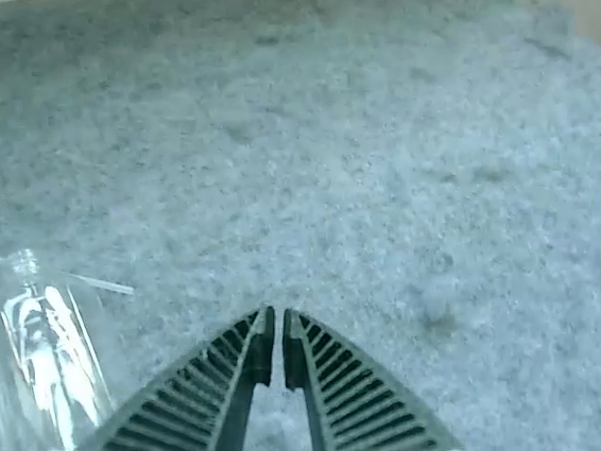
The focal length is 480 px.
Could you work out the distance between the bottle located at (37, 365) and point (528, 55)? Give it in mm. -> It comes to 387 millimeters.
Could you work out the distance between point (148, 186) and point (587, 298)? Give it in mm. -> It comes to 227 millimeters.
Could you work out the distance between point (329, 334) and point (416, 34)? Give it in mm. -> It comes to 342 millimeters.
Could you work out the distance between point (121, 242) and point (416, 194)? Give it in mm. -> It comes to 156 millimeters.
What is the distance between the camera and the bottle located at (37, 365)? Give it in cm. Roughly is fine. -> The camera is 19 centimeters from the bottle located at (37, 365).
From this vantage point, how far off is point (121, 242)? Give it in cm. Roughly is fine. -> It's 23 centimeters away.
